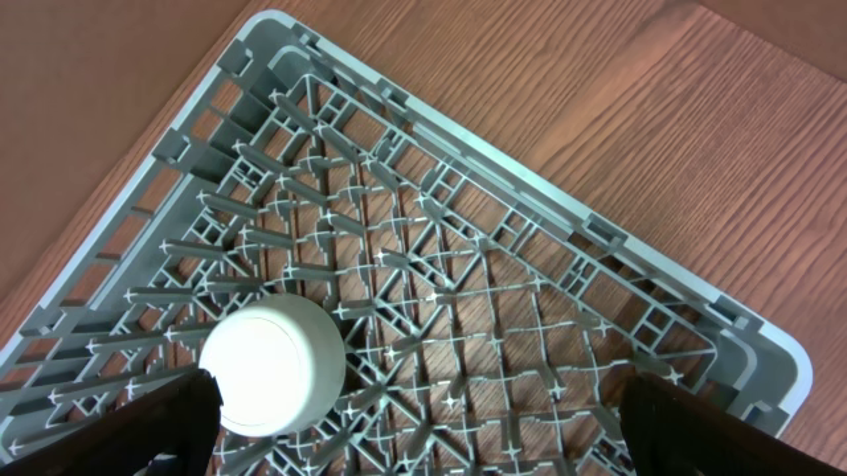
I need to line up with the white cup. How far sideways? Give it in centimetres. Tell me briefly. Just about 11.4 cm to the left.
What is the depth gap between the gripper fingertips and the white cup, along the approach direction only? Give it in centimetres. Tell me briefly. About 18.5 cm, forward only.
